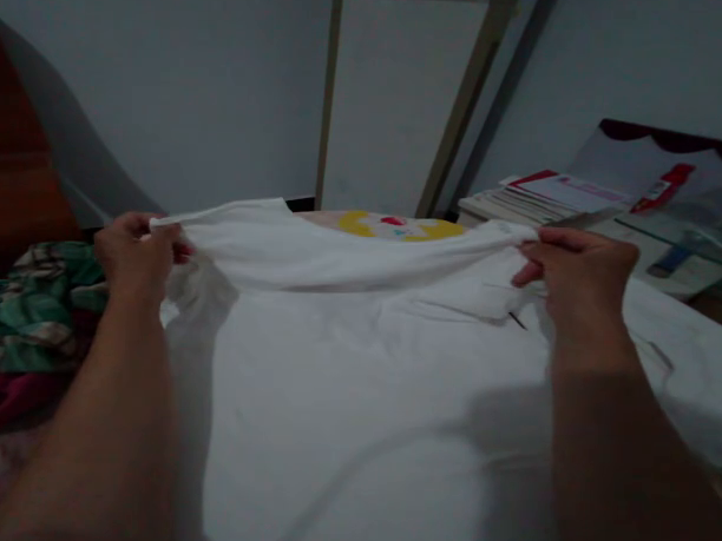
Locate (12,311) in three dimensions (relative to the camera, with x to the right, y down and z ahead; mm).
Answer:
(-288, 45, 282)

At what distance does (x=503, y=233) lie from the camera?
14.53 inches

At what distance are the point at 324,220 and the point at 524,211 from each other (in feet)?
1.741

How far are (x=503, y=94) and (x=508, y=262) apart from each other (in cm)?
124.4

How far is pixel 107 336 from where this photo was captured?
270 mm

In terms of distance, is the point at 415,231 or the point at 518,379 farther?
the point at 415,231

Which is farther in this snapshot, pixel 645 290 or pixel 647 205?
pixel 647 205

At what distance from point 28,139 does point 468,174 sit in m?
1.394

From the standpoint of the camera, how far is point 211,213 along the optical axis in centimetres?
39.0

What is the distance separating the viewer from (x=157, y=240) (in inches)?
13.15

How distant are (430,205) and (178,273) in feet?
3.494

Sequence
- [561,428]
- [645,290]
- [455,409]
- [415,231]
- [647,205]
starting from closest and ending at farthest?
1. [561,428]
2. [455,409]
3. [645,290]
4. [415,231]
5. [647,205]

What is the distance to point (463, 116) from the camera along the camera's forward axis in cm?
113.5

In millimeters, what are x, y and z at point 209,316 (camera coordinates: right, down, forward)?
(-170, 69, 402)

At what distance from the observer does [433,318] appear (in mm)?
441

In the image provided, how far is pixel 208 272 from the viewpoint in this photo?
416 millimetres

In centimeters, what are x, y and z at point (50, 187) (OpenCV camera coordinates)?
(-51.4, -18.1, 57.7)

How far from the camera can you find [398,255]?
397mm

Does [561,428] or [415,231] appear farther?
[415,231]

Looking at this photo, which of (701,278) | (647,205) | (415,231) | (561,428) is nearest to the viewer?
(561,428)

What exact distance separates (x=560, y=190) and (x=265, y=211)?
82.4cm

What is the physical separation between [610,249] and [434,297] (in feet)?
0.606

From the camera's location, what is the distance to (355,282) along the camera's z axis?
424mm
